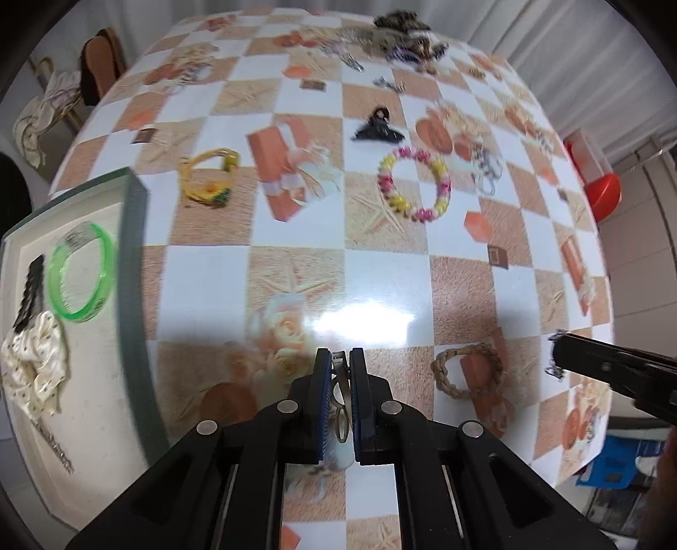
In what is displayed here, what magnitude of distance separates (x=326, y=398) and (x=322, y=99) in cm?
25.4

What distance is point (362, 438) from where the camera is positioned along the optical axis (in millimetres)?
69

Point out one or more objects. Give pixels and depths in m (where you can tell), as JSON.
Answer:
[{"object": "black clip", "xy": [30, 292]}, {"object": "yellow bracelet", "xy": [207, 182]}, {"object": "grey-rimmed white tray", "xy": [135, 253], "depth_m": 0.136}, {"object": "tan hair clip", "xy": [341, 406]}, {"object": "red stool", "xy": [604, 194]}, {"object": "braided tan bracelet", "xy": [468, 375]}]

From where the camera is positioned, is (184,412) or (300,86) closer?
(184,412)

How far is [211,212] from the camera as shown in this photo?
165mm

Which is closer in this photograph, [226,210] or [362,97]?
[226,210]

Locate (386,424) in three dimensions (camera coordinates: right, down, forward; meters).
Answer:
(0.014, 0.043, 0.075)

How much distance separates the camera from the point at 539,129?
0.28m

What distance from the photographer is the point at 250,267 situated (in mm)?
163

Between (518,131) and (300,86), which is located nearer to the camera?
(300,86)

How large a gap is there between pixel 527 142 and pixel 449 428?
0.40 m

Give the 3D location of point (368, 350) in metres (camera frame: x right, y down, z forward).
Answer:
(0.017, 0.040, 0.166)

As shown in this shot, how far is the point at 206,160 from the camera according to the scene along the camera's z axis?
0.564ft

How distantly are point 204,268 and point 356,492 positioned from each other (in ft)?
0.61

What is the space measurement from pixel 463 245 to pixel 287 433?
0.620 ft

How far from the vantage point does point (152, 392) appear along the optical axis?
5.07 inches

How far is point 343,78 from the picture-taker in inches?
8.66

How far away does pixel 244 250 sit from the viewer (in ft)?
0.54
